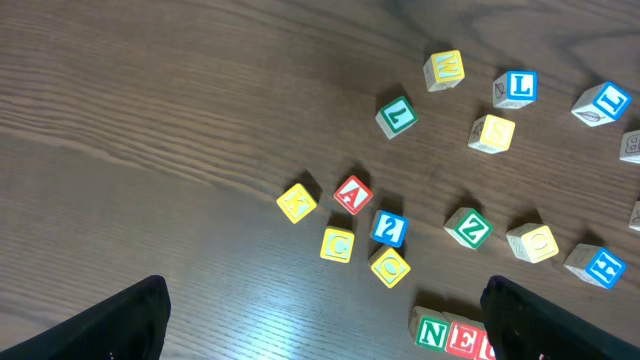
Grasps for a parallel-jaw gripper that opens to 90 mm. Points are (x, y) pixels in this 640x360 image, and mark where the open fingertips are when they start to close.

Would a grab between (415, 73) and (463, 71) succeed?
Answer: Yes

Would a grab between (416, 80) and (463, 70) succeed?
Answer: Yes

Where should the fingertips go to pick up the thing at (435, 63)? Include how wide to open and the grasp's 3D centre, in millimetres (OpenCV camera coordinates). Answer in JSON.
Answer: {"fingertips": [[425, 51], [452, 101]], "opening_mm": 63, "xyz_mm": [127, -114, 353]}

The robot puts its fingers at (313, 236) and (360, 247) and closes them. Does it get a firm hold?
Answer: Yes

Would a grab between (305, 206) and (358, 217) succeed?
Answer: No

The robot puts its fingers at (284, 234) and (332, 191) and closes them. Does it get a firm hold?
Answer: No

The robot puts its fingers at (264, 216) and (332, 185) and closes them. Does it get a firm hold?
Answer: Yes

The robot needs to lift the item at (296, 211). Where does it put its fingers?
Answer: [[279, 218], [317, 187]]

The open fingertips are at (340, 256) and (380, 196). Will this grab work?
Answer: No

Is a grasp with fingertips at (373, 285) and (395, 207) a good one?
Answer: Yes

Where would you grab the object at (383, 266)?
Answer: [[359, 244], [410, 247]]

